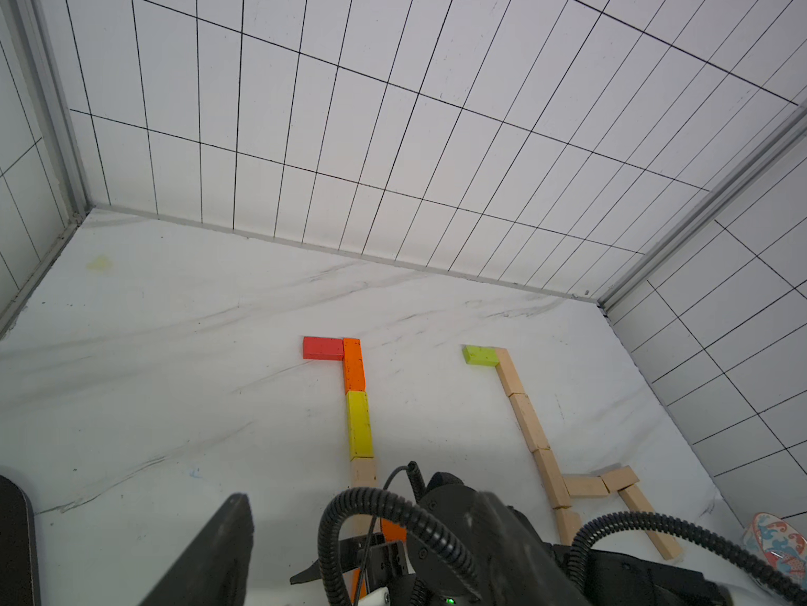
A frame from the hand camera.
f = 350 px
- How far is the plain wood block located at (363,471) beyond where the jaws currently end, along the gripper axis? Measure in mm. A rough figure will do.
- 241 mm.
- Left of the end effector or right of it, where's the plain wood block located at (363,471)?
- Right.
